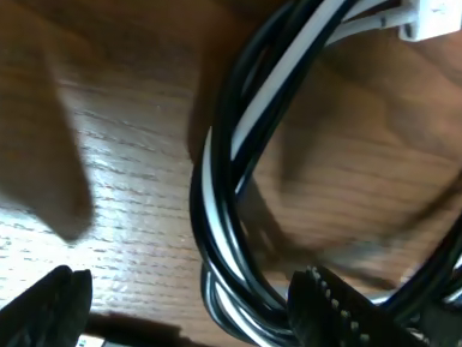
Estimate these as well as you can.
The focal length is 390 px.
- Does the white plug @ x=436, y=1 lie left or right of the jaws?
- Right.
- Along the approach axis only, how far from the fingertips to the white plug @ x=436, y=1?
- 0.027 metres.
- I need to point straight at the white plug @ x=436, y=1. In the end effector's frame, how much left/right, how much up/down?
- 0.059 metres to the right, 0.064 metres up.
